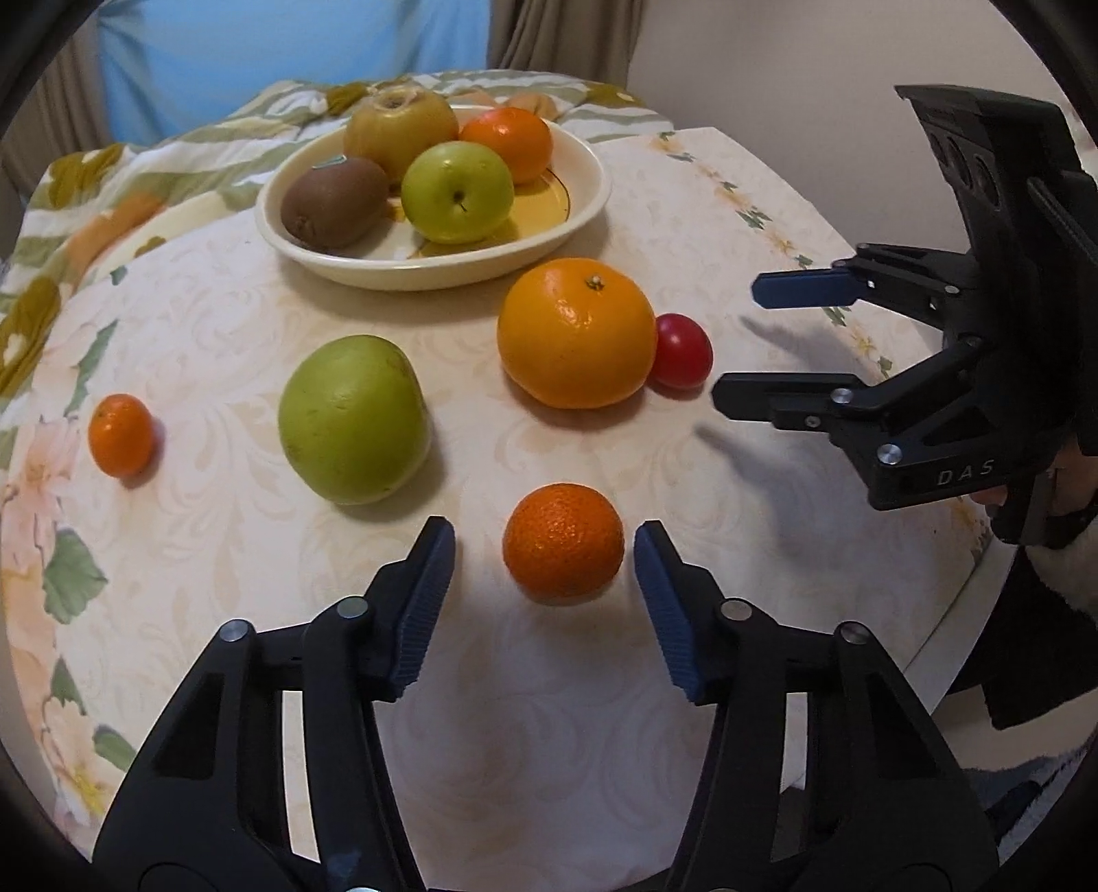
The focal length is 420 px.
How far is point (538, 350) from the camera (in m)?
0.135
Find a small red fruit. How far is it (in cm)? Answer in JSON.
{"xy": [684, 351], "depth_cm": 16.2}
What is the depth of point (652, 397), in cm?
17.5
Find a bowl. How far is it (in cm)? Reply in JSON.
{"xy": [558, 206], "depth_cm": 22.7}
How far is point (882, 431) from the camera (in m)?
0.091
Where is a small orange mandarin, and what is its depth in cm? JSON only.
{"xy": [562, 537], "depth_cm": 10.9}
